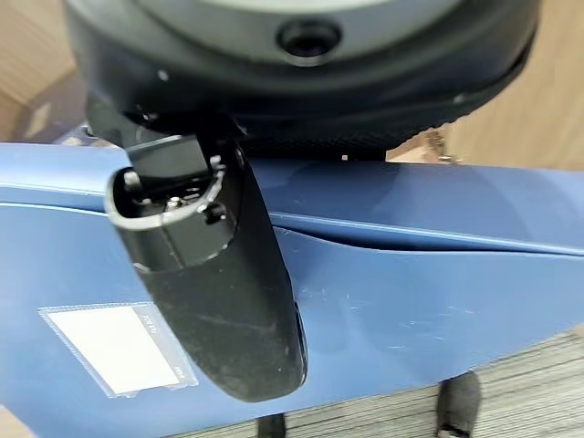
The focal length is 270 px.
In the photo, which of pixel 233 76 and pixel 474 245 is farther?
pixel 474 245

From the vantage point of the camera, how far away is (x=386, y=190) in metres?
0.112

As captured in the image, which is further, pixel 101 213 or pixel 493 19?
pixel 101 213

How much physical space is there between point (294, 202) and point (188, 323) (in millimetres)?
54

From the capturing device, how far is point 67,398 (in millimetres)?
194

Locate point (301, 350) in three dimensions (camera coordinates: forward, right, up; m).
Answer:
(0.107, 0.004, -0.048)

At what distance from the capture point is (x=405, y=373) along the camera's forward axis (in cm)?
15.9

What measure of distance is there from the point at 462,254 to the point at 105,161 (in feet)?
0.458

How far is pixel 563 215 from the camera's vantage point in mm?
112

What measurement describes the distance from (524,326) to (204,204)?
156 mm

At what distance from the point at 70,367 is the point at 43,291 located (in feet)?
0.210

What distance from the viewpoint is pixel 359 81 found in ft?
0.168

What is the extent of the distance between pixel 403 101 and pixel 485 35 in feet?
0.052

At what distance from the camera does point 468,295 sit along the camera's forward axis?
0.118m

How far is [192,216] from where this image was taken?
61 mm

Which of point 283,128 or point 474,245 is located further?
point 474,245

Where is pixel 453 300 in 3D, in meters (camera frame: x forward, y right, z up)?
(0.121, 0.071, -0.032)

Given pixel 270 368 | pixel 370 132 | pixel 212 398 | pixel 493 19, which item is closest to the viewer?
pixel 493 19

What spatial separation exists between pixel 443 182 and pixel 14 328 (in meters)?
0.216

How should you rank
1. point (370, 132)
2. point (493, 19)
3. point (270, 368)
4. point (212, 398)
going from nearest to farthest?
1. point (493, 19)
2. point (370, 132)
3. point (270, 368)
4. point (212, 398)

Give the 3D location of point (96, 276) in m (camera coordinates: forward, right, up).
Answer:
(0.115, -0.081, -0.020)

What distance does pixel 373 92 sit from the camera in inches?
2.11

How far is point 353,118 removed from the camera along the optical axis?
0.059 meters
